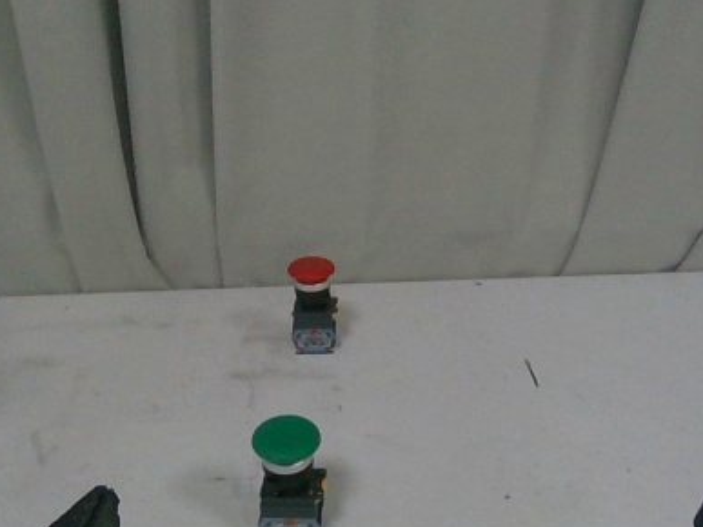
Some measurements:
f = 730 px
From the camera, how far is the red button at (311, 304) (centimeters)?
58.4
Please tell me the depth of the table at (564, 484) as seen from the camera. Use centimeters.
46.2
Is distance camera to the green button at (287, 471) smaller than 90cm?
Yes
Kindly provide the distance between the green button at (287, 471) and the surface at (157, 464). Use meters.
0.143
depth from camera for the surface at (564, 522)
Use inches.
17.0
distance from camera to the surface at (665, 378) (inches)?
22.4
